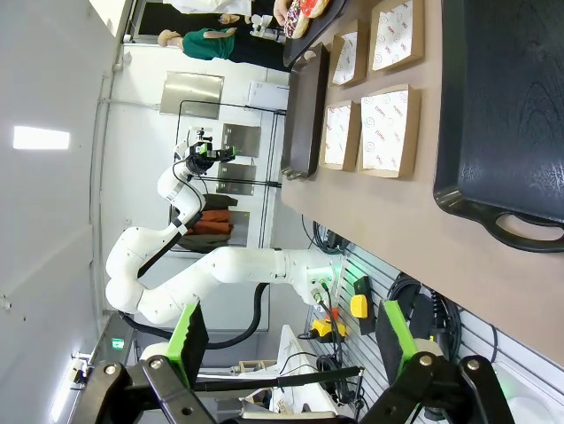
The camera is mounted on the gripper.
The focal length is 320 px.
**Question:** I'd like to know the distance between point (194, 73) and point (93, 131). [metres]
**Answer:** My estimate is 1.58 m.

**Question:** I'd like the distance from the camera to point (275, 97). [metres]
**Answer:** Depth: 4.26 m.

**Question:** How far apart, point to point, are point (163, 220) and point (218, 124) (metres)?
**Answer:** They're about 1.51 m apart.

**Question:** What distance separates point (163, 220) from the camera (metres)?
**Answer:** 4.18 m from the camera.

